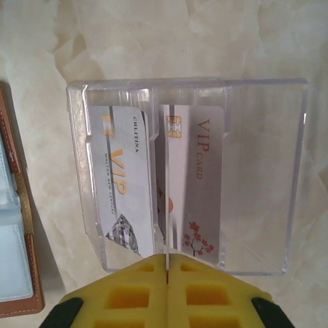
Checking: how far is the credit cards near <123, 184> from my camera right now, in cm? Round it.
15 centimetres
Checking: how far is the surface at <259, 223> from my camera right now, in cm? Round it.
21 centimetres
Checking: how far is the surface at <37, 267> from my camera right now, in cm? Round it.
18 centimetres
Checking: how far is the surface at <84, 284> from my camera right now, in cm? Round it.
21 centimetres
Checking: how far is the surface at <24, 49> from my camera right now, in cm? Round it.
16 centimetres
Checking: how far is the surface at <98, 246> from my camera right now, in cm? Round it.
20 centimetres
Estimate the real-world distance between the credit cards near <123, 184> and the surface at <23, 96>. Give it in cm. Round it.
8 centimetres
